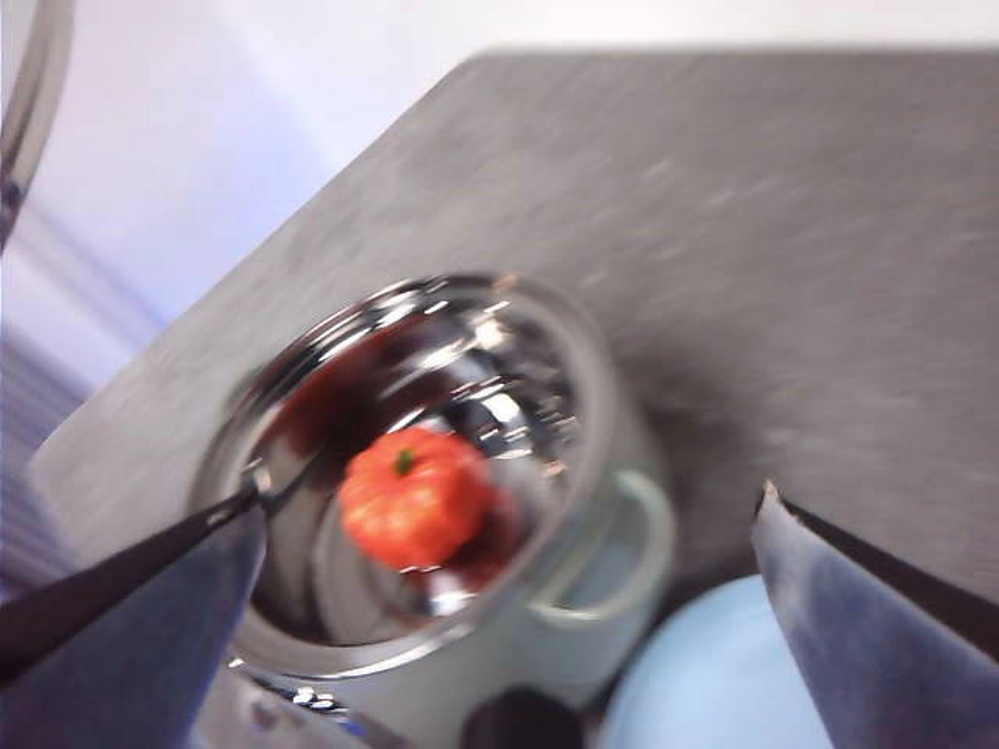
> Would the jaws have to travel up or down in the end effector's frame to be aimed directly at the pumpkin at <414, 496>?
down
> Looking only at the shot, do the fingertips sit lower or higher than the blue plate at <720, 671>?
higher
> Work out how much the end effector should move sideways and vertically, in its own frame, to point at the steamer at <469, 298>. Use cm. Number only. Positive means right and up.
(-2.5, -3.7)
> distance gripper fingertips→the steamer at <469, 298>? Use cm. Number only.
28.9
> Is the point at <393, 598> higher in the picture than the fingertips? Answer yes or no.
no
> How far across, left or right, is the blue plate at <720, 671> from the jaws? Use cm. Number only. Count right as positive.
1.6
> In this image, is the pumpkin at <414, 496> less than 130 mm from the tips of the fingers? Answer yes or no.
no
